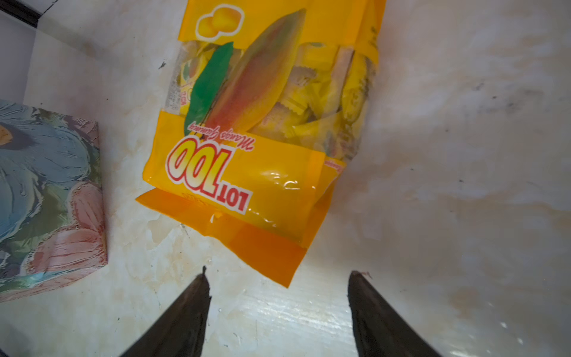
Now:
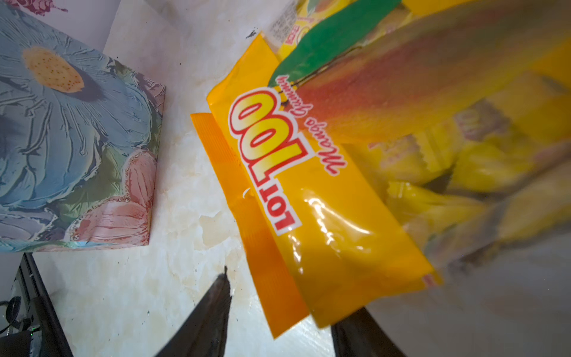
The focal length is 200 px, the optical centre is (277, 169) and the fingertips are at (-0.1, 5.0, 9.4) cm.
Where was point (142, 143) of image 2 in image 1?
[82, 176]
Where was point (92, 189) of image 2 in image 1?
[40, 224]
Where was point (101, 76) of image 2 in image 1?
[27, 126]
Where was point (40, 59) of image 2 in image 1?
out of view
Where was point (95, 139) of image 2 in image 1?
[33, 180]
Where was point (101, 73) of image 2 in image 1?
[27, 123]
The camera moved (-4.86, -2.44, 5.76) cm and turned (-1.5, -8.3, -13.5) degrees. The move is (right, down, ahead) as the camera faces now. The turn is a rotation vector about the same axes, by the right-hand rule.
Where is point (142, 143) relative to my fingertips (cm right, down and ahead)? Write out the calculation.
In image 1: (82, 176)
Lens distortion: small, but non-square pixels can throw off triangulation
Depth ≈ 23.3 cm
Right of the camera ≈ -15.6 cm
Down from the camera ≈ -2.8 cm
Offset = (right, down, depth) - fingertips = (-15.6, -2.8, 23.3) - (-0.1, 5.0, 9.4) = (-15.5, -7.8, 13.9) cm
If I closed now, would that point be between the fingertips? no
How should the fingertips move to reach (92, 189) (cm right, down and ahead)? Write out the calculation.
In image 1: (40, 224)
Lens distortion: small, but non-square pixels can throw off triangulation
Depth ≈ 18.1 cm
Right of the camera = (x - centre x) · depth / focal length = (92 - 277) · 18.1 / 200 = -16.7 cm
Down from the camera = (y - centre y) · depth / focal length = (189 - 169) · 18.1 / 200 = 1.8 cm
Offset = (right, down, depth) - fingertips = (-16.7, 1.8, 18.1) - (-0.1, 5.0, 9.4) = (-16.6, -3.2, 8.7) cm
If I closed now, would that point be between the fingertips? no
